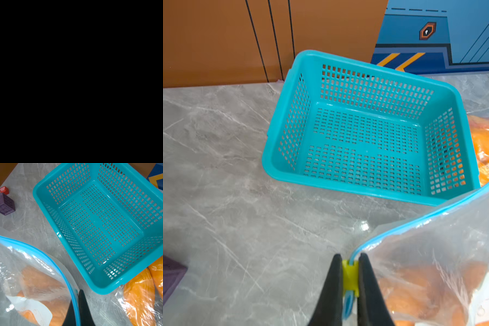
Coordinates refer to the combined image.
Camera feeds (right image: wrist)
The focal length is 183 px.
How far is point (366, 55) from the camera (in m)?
0.484
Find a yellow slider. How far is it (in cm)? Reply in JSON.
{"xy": [350, 277], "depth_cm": 8.4}
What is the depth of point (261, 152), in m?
0.374
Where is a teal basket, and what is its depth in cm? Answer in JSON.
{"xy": [364, 135], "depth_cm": 43.0}
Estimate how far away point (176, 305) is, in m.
0.260
